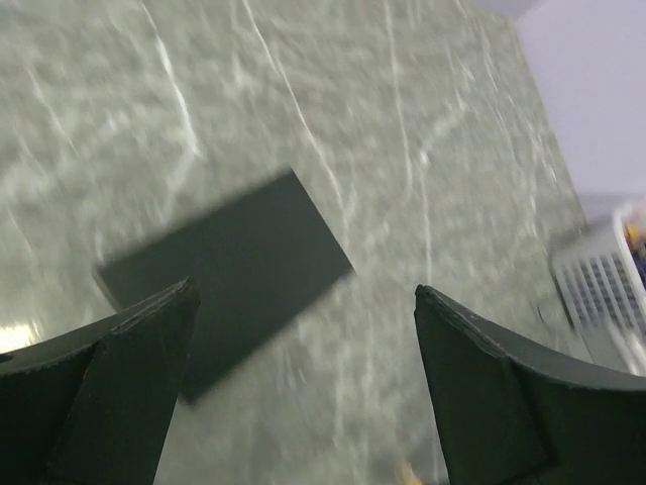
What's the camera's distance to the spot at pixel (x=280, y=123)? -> 35.1 cm
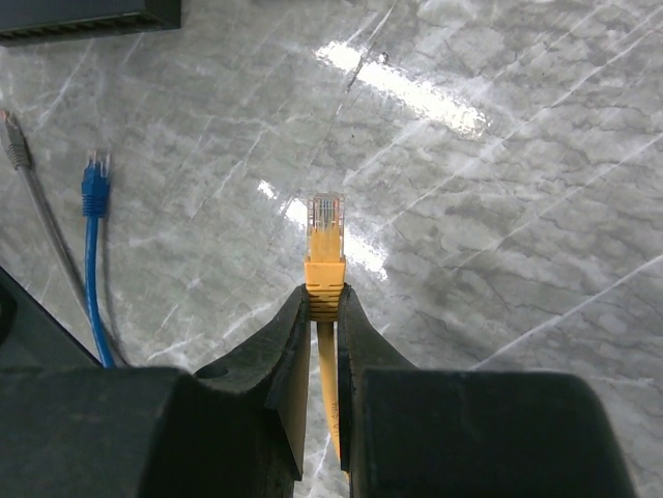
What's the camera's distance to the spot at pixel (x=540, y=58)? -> 16.5 cm
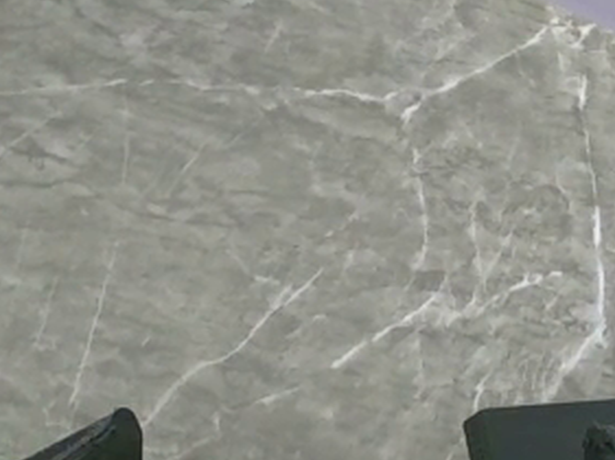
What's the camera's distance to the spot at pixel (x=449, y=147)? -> 54.6 cm
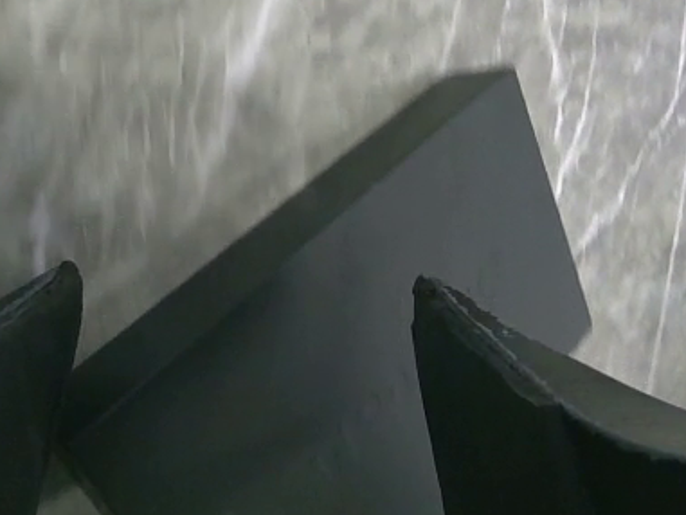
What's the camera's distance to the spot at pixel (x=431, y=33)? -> 22.0 cm
